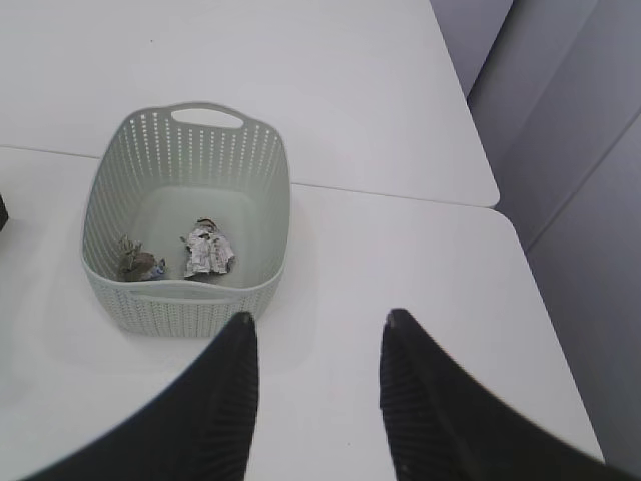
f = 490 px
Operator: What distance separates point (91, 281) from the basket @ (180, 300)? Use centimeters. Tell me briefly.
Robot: Looks like 6.2 cm.
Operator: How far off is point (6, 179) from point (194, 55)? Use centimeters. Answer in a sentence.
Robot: My estimate is 32.1 cm.
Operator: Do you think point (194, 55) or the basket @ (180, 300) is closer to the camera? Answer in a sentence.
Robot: The basket @ (180, 300) is closer to the camera.
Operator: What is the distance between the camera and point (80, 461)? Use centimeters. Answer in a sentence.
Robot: Its depth is about 6.3 cm.
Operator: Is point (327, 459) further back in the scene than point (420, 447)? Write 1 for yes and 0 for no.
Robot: 1
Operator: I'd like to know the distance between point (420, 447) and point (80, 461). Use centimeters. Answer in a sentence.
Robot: The distance is about 5.4 cm.
